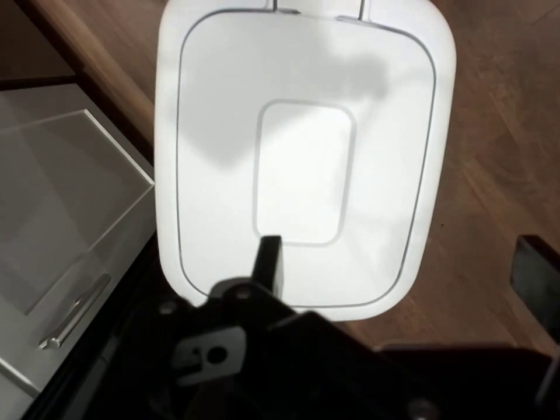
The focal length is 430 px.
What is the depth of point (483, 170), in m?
1.117
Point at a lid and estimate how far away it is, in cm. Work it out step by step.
Position in the image: (306, 88)
Edge pixels: (174, 153), (424, 166)
Span in the image = sqrt((424 - 174)**2 + (166 - 153)**2) = 250 px
Real span ~ 26.9 cm
Depth = focal length * real span / span in the image = 430 * 26.9 / 250 = 46.3 cm
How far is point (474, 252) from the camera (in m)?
1.194
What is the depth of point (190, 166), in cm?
45.2
